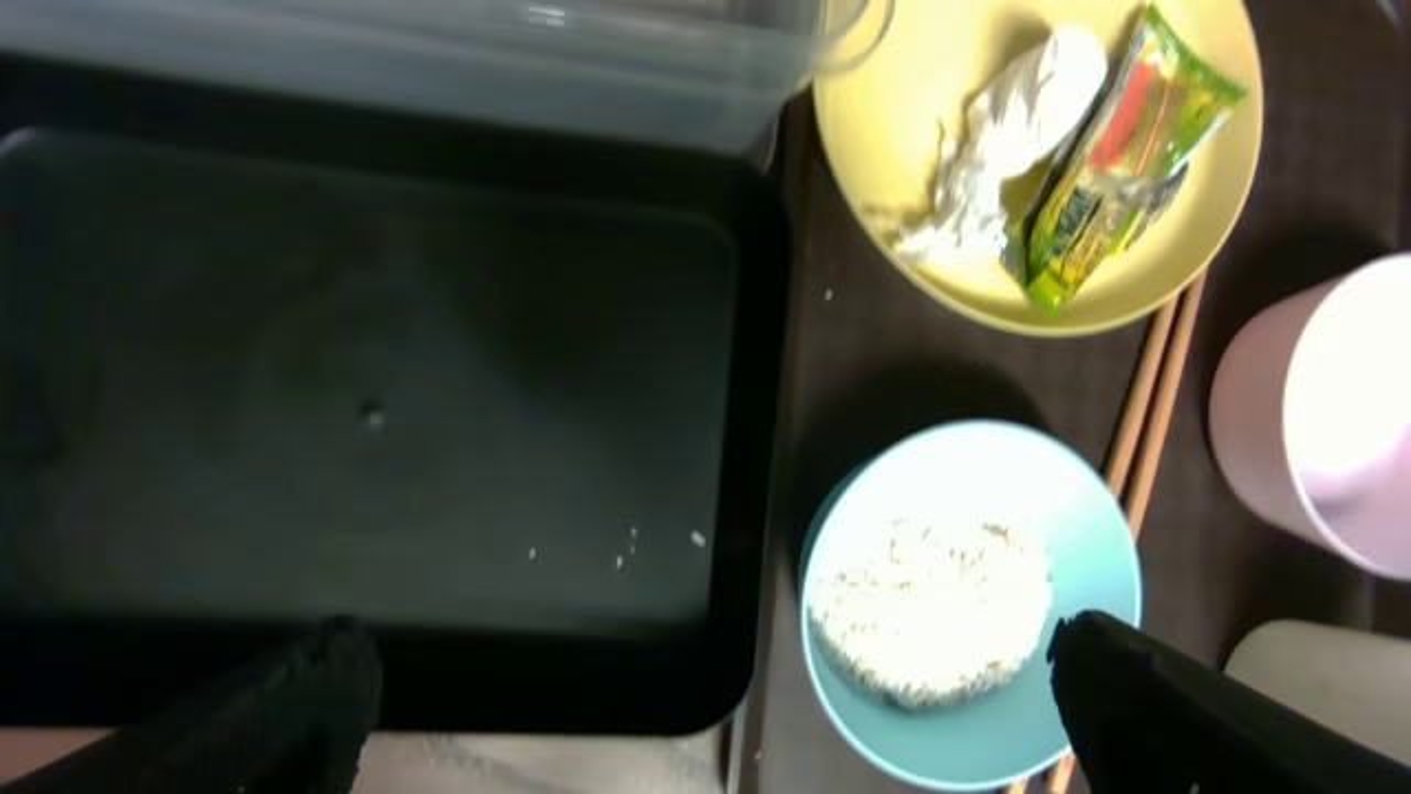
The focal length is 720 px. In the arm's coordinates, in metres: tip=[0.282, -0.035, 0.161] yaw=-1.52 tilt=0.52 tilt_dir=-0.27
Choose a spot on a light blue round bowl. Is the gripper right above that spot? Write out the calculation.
Light blue round bowl: at (973, 470)
Going straight down, the gripper lands at: (625, 505)
Gap right in the image ≈ 0.134 m
Gap up in the image ≈ 0.013 m
Image right, in the arm's axes = (cos(yaw), sin(yaw)) = (cos(-1.52), sin(-1.52)) = (0.051, -0.999)
Image up, in the arm's axes = (-sin(yaw), cos(yaw)) = (0.999, 0.051)
Move = gap right × image right + gap up × image up = 0.134 × (0.051, -0.999) + 0.013 × (0.999, 0.051) = (0.020, -0.133) m
Target = tip + move = (0.282, -0.035) + (0.020, -0.133) = (0.302, -0.168) m
Length of the move = √(0.020² + (-0.133)²) = 0.134 m
Lined up (within 0.02 m)? 0.134 ≥ 0.02, so no
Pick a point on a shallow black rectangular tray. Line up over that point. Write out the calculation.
Shallow black rectangular tray: at (393, 334)
Going straight down, the gripper lands at: (625, 505)
Gap right in the image ≈ -0.081 m
Gap up in the image ≈ 0.060 m
Image right, in the arm's axes = (cos(yaw), sin(yaw)) = (cos(-1.52), sin(-1.52)) = (0.051, -0.999)
Image up, in the arm's axes = (-sin(yaw), cos(yaw)) = (0.999, 0.051)
Move = gap right × image right + gap up × image up = -0.081 × (0.051, -0.999) + 0.060 × (0.999, 0.051) = (0.056, 0.084) m
Target = tip + move = (0.282, -0.035) + (0.056, 0.084) = (0.338, 0.049) m
Length of the move = √(0.056² + 0.084²) = 0.101 m
Lined up before the move (within 0.02 m)? 0.101 ≥ 0.02, so no
